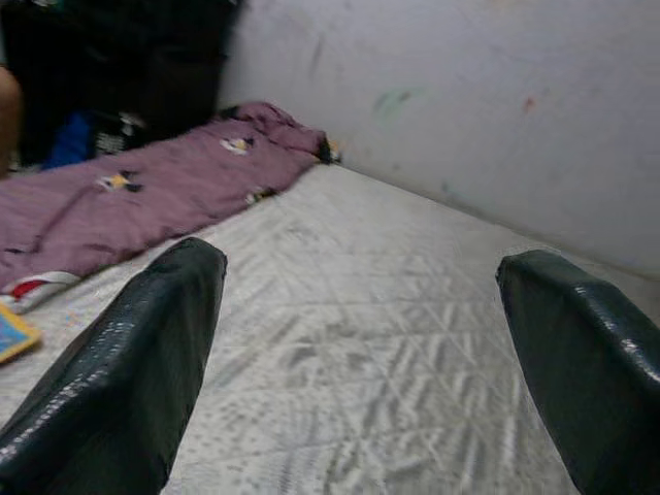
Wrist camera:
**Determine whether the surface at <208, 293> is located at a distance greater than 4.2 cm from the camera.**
yes

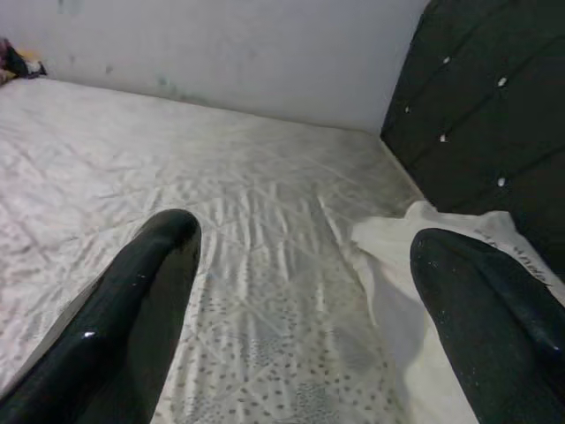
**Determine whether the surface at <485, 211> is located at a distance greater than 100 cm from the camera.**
no

